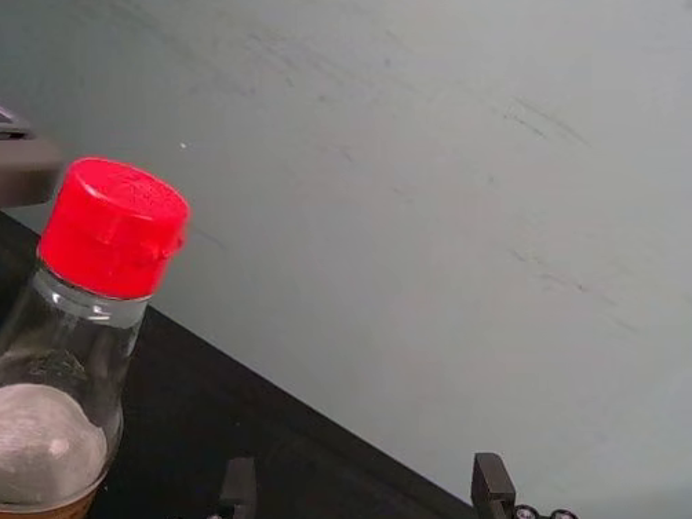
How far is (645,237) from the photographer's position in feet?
2.055

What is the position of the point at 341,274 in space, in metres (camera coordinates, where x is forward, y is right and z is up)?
(0.699, -0.007, -0.020)

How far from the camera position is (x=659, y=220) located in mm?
620

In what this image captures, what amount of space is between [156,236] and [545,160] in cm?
57.6

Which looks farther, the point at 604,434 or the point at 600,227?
the point at 604,434

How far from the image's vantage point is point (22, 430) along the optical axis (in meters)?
0.133

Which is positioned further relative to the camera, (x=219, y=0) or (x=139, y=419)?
(x=219, y=0)

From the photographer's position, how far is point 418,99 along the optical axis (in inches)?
24.90

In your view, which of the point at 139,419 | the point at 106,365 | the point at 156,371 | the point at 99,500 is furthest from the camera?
the point at 156,371

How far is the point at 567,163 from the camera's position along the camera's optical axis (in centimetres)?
62.1

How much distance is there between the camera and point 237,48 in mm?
655

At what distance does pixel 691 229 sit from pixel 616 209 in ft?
0.270

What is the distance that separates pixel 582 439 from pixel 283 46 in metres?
0.618

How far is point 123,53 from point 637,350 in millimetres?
735

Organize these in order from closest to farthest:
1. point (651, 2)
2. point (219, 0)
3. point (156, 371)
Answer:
point (156, 371) < point (651, 2) < point (219, 0)

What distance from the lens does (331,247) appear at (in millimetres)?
693

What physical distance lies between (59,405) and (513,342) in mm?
619

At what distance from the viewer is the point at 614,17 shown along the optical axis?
0.577 metres

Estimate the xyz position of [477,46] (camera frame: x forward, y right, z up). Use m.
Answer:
(0.608, 0.145, 0.236)

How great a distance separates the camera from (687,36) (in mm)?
570

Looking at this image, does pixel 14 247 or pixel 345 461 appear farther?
pixel 14 247

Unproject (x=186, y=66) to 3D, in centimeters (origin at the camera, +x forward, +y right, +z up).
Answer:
(67.1, -19.8, 23.9)

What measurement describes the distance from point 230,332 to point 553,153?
1.535 feet
